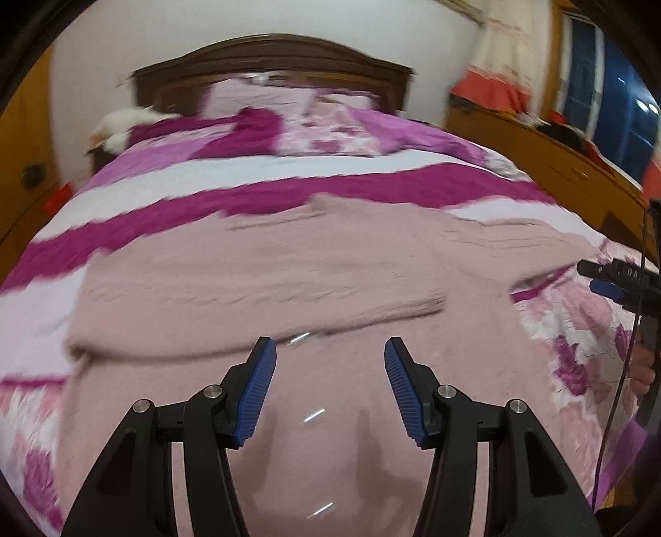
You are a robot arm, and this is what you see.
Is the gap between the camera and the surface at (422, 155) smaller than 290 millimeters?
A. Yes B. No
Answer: B. No
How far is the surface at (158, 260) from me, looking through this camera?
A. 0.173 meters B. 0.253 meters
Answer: B. 0.253 meters
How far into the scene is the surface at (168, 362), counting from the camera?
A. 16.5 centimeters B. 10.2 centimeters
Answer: A. 16.5 centimeters
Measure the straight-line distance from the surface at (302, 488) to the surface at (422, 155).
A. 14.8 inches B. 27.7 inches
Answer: B. 27.7 inches
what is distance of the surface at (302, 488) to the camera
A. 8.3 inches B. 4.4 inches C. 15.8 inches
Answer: B. 4.4 inches
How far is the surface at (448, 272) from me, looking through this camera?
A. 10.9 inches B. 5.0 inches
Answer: A. 10.9 inches
